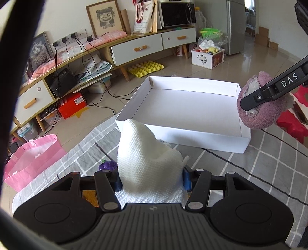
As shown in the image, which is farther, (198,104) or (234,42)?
(234,42)

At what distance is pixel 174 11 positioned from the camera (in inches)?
32.67

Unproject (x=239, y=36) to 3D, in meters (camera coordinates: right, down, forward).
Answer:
(0.976, -1.073, 1.138)

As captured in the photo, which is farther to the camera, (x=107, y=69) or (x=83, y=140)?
(x=107, y=69)

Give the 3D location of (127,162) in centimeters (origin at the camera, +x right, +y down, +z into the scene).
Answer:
(-1.9, 2.2, 10.0)

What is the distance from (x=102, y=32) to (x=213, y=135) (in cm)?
112.3

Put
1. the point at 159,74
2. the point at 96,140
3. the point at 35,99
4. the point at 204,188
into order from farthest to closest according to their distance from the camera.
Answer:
the point at 159,74
the point at 35,99
the point at 96,140
the point at 204,188

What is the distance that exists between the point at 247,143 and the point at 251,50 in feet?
6.878

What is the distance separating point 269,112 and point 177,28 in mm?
1173

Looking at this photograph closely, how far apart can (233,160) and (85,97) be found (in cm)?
105.3

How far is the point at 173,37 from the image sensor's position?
0.990 metres

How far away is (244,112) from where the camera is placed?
17.5 cm

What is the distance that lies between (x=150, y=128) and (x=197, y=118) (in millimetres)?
121

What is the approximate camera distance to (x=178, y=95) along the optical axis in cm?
38.3

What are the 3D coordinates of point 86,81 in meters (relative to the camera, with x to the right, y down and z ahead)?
(-0.431, -0.321, 0.816)

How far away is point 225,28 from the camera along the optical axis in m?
0.995

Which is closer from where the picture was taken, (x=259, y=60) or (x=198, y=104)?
(x=198, y=104)

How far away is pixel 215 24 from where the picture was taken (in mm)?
1035

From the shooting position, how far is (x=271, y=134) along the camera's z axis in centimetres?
24.3

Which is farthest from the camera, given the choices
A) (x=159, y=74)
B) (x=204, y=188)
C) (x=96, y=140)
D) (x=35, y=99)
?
(x=159, y=74)

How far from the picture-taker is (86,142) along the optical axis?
312 mm

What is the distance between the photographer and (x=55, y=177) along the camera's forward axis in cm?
25.2

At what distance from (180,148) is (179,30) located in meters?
1.137
